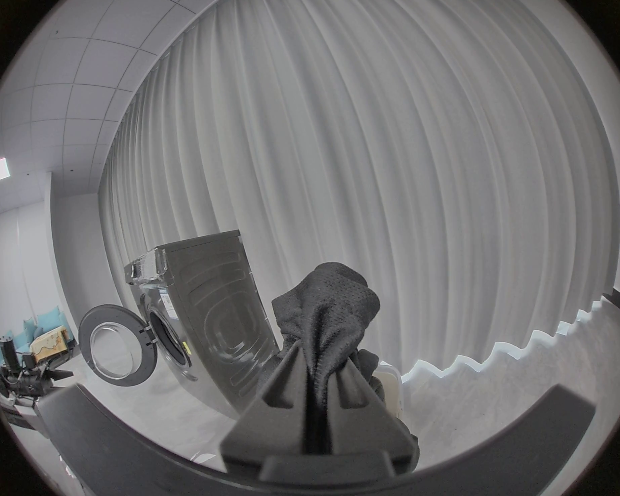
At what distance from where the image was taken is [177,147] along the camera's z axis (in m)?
0.94

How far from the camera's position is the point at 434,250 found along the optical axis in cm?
54.3

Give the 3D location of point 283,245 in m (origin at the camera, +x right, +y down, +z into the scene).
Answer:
(-0.113, -0.009, 0.728)

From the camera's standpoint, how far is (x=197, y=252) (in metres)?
0.59

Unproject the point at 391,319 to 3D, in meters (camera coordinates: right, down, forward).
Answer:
(0.336, 0.298, 0.650)

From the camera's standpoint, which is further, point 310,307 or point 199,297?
point 199,297

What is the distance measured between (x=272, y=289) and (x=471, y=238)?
889 millimetres

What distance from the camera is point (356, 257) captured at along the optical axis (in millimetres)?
646

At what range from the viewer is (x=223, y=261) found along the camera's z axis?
696 millimetres

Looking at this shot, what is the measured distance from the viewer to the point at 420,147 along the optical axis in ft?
1.57

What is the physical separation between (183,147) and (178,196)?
0.34 metres

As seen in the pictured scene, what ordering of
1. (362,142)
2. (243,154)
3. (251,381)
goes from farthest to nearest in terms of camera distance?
(243,154) → (251,381) → (362,142)

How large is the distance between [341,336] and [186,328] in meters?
0.64

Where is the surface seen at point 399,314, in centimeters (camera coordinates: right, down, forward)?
(34.3, 25.4, 60.0)

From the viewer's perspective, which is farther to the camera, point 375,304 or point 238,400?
point 238,400

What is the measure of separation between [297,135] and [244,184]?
13.24 inches

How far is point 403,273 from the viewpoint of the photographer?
1.879ft

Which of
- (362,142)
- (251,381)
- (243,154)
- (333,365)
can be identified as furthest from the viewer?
(243,154)

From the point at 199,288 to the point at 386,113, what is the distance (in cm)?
92.4

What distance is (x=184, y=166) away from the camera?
0.92 m

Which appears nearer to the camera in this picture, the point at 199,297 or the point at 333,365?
the point at 333,365

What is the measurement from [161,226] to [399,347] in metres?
1.70

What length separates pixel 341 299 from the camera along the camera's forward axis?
7.3cm
